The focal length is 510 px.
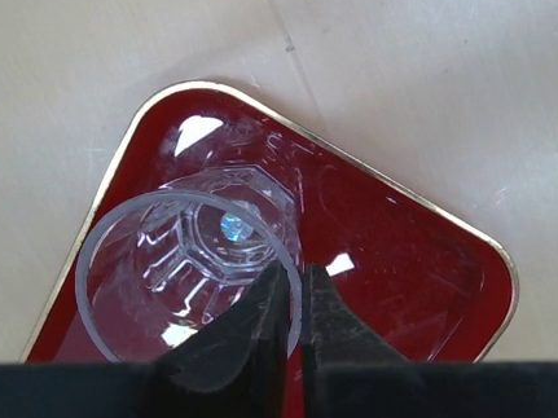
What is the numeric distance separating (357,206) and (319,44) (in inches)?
2.47

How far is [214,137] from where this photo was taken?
19.1 cm

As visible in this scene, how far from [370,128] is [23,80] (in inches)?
5.26

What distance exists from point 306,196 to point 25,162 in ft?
0.369

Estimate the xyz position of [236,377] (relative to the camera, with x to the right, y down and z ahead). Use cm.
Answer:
(-0.6, 2.2, 6.7)

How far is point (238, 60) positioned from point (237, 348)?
13.3cm

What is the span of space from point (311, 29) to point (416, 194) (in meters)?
0.073

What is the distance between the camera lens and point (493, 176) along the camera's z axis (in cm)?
19.6

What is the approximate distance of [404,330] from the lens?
21.1cm

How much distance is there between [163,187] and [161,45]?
5.3 centimetres

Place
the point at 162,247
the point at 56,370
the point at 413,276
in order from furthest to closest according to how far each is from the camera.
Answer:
the point at 413,276 → the point at 162,247 → the point at 56,370

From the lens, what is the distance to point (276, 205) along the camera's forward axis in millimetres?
198

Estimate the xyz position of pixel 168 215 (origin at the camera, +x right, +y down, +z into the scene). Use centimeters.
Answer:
(-3.8, 0.2, 18.0)

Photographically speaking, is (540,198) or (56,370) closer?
(56,370)

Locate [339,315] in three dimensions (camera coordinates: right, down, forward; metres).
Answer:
(0.012, 0.021, 0.100)

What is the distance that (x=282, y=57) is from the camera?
190 millimetres

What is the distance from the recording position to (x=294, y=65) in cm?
19.1

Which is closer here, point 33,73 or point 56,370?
point 56,370

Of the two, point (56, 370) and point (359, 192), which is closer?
point (56, 370)

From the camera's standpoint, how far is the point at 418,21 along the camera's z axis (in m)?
0.183

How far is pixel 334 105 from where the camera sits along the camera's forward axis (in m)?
0.193

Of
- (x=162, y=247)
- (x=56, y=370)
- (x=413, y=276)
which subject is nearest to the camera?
(x=56, y=370)

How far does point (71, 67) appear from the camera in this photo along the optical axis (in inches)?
7.76
